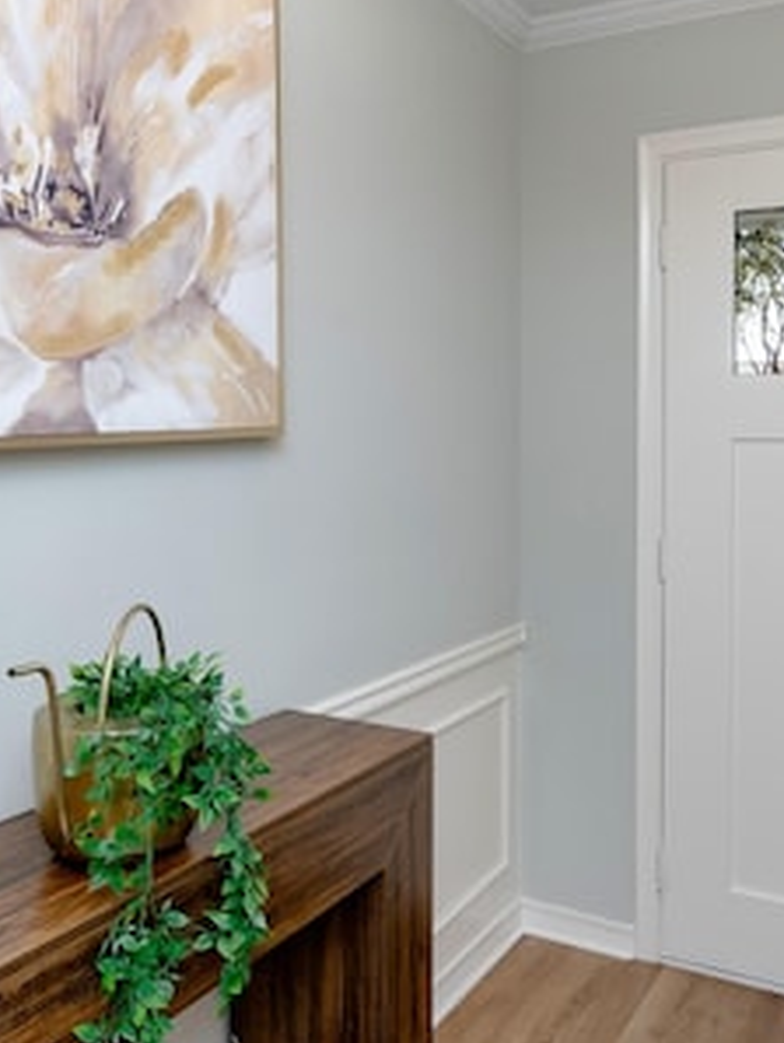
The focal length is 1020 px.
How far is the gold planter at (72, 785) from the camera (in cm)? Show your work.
Edges: (45, 680), (190, 833)
Actual size ≈ 24.8 cm
Apparent size = √((190 - 45)² + (833 - 680)²) = 211 px
Depth = focal length · actual size / apparent size = 1020 · 24.8 / 211 = 119.9 cm
